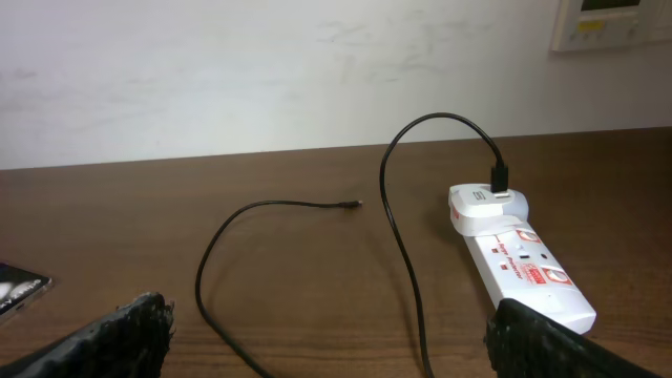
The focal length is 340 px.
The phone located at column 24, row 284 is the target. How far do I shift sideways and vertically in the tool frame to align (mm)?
Go 332 mm left and 173 mm down.

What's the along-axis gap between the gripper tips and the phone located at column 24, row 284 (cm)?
21.2 cm from the fingertips.

